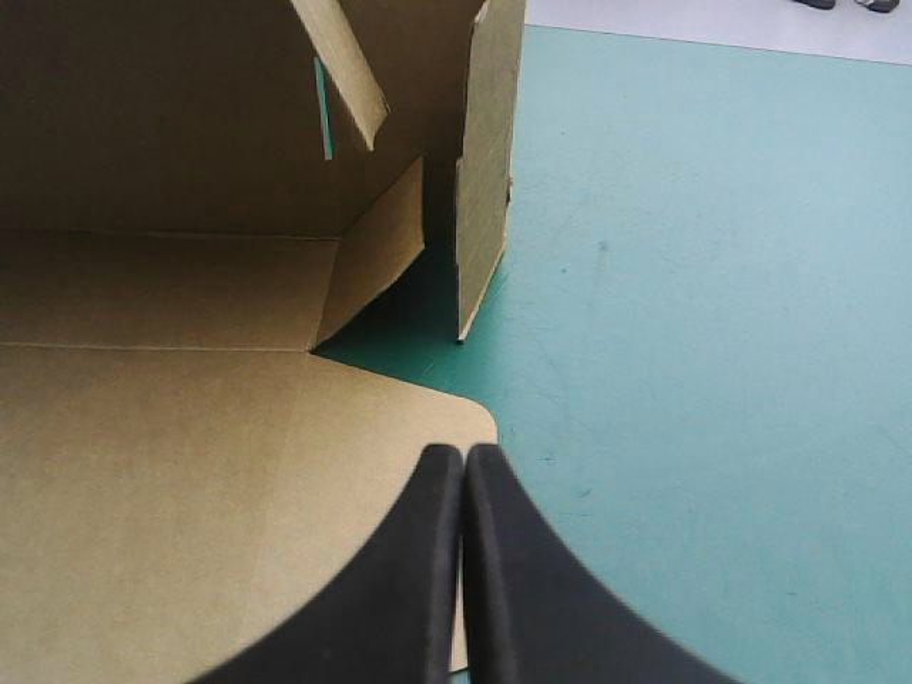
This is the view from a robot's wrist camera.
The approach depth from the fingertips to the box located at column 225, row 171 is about 11.0 in.
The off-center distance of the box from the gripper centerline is 4.9 in left.
